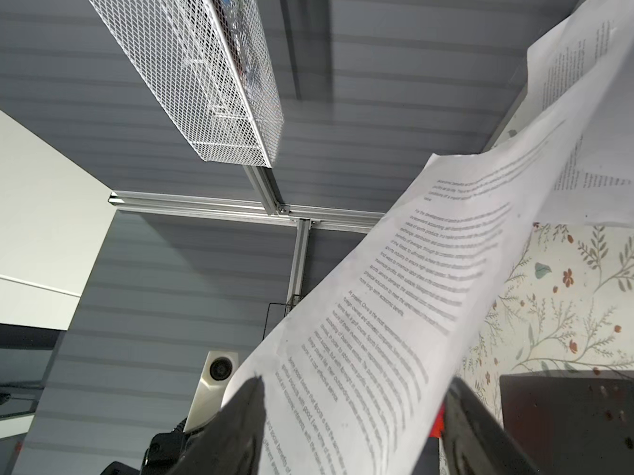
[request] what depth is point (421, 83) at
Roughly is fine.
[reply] 18 inches
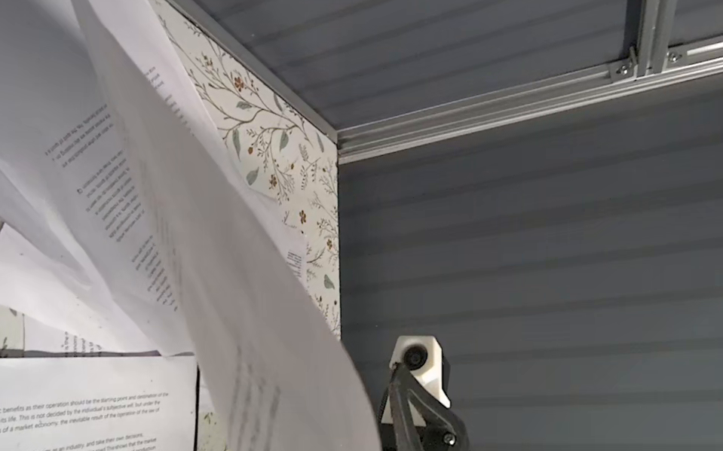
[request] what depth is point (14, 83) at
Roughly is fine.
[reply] 14 inches
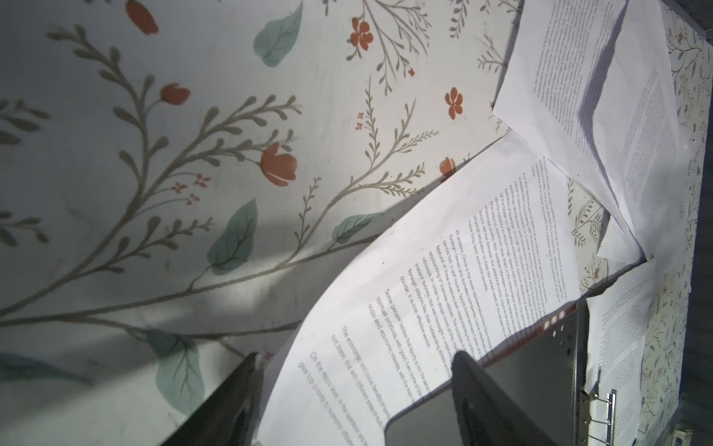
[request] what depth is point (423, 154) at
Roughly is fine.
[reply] 6 inches
